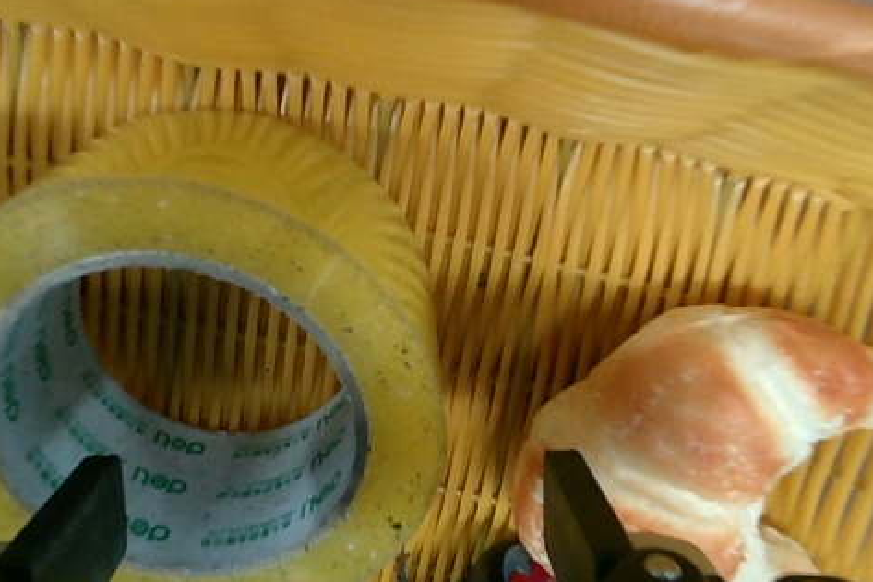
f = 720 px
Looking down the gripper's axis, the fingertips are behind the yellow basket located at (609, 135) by 7 mm.
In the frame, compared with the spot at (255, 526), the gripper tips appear higher.
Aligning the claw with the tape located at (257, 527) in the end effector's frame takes 19 mm left and 19 mm down.
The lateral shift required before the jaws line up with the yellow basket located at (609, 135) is 63 mm right.
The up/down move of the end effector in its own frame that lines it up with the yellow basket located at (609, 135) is 75 mm up.
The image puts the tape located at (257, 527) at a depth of 171 mm.
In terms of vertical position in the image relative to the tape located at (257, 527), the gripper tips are further up.
